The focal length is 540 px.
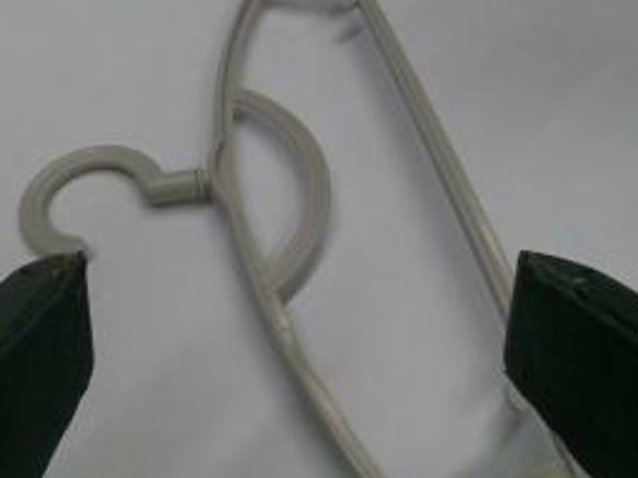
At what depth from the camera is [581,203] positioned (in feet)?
0.853

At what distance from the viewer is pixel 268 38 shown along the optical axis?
12.27 inches

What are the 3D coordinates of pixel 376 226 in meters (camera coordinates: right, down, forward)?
(0.024, -0.005, 0.239)

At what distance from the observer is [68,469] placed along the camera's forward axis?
164 millimetres

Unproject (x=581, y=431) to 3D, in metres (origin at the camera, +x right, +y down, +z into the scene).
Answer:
(0.039, 0.029, 0.087)

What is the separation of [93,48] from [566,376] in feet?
0.953

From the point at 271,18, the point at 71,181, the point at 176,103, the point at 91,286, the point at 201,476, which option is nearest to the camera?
the point at 201,476

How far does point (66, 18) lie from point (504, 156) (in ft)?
0.837

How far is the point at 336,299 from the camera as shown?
0.704 ft

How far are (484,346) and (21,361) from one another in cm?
17.7

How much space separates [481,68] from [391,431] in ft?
0.695

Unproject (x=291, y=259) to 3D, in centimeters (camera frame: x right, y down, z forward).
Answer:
(-1.1, 0.8, 21.4)

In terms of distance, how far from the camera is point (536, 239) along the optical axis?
0.803 feet

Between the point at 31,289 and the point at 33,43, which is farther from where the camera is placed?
the point at 33,43

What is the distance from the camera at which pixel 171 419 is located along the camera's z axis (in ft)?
0.584

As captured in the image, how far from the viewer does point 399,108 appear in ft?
0.939

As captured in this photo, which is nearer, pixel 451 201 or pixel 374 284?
pixel 374 284

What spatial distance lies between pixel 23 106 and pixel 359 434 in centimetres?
22.3

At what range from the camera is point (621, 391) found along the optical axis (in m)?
0.079

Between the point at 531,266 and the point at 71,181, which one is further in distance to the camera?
the point at 71,181

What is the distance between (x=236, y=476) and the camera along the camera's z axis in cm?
17.0

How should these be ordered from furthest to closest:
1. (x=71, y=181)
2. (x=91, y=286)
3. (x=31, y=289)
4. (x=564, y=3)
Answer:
(x=564, y=3), (x=71, y=181), (x=91, y=286), (x=31, y=289)

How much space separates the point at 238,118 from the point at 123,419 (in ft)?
0.506
